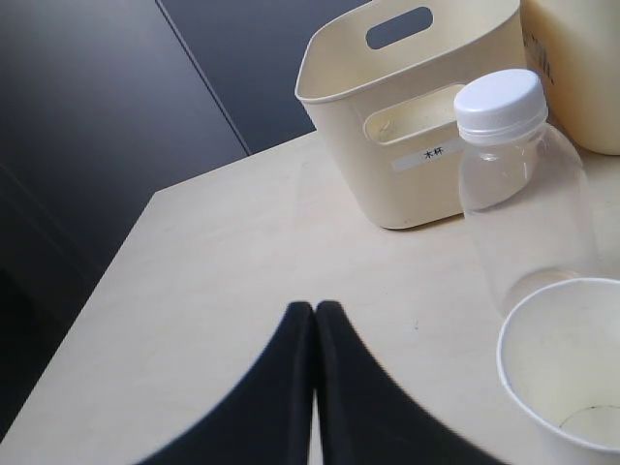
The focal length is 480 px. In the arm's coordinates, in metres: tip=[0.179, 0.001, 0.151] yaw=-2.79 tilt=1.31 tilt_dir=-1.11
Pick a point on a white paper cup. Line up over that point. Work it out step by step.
White paper cup: pixel (573, 404)
Where the gripper would land: below the image
Gap right in the image ≈ 0.074 m
Gap up in the image ≈ 0.059 m
Image right, in the arm's axes = (cos(yaw), sin(yaw)) = (cos(-2.79), sin(-2.79)) = (-0.939, -0.344)
Image up, in the arm's axes = (-sin(yaw), cos(yaw)) = (0.344, -0.939)
Move = gap right × image right + gap up × image up = 0.074 × (-0.939, -0.344) + 0.059 × (0.344, -0.939) = (-0.049, -0.081) m
Goal = tip + move = (0.179, 0.001) + (-0.049, -0.081) = (0.130, -0.080) m
Length of the move = √((-0.049)² + (-0.081)²) = 0.095 m
Lined up before the move (within 0.02 m)? 0.095 ≥ 0.02, so no
